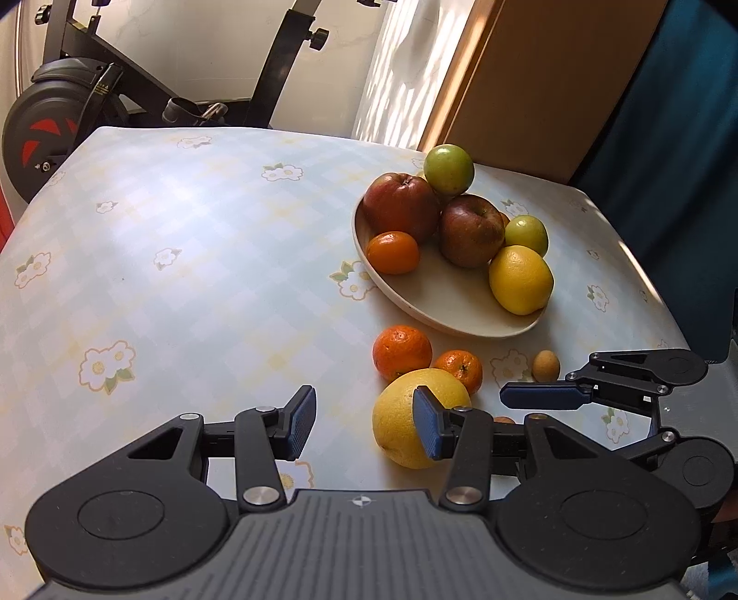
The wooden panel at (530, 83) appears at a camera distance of 15.7in.
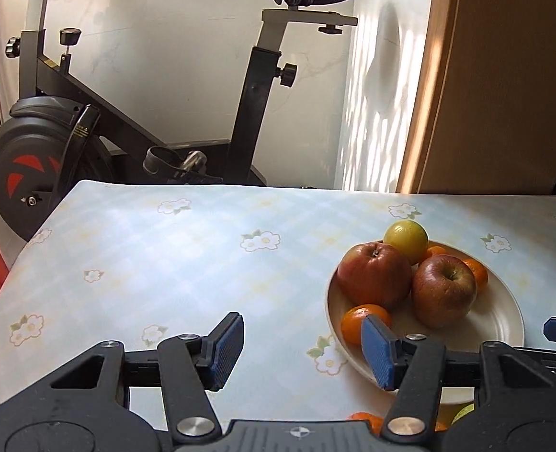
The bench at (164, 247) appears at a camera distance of 15.5in.
